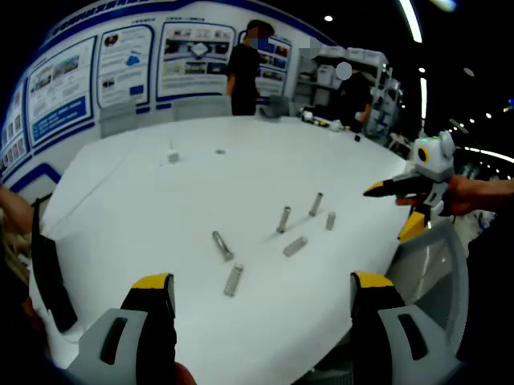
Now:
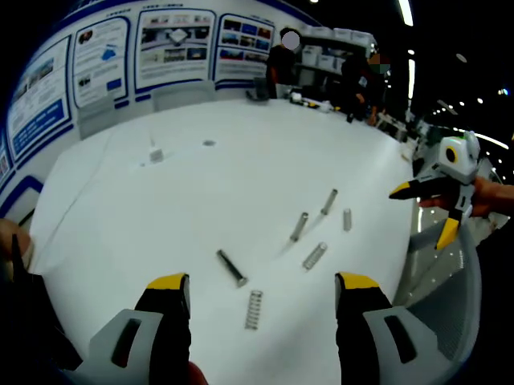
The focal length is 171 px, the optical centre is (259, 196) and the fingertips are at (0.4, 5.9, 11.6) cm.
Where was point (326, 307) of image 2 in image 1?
[300, 289]
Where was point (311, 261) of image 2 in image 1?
[291, 250]
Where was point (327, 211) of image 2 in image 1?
[314, 213]
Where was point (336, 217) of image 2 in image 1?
[321, 218]
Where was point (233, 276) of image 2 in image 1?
[222, 252]
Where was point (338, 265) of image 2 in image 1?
[317, 257]
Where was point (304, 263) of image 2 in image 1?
[285, 250]
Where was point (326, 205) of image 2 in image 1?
[313, 208]
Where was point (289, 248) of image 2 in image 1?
[274, 237]
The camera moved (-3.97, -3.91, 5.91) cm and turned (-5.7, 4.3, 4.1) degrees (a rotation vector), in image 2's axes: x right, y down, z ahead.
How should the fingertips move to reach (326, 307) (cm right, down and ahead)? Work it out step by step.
In image 1: (300, 289)
Lens distortion: too large to triangulate
Depth ≈ 18.8 cm
Right of the camera ≈ 9.3 cm
Down from the camera ≈ 15.6 cm
Offset = (right, down, depth) - fingertips = (9.3, 15.6, 18.8) - (0.4, 5.9, 11.6) = (8.9, 9.7, 7.2) cm
Between the fingers? no
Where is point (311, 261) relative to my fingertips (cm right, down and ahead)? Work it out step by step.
In image 1: (291, 250)
Lens distortion: too large to triangulate
Depth ≈ 23.8 cm
Right of the camera ≈ 7.8 cm
Down from the camera ≈ 10.0 cm
Offset = (right, down, depth) - fingertips = (7.8, 10.0, 23.8) - (0.4, 5.9, 11.6) = (7.4, 4.1, 12.2) cm
Between the fingers? no
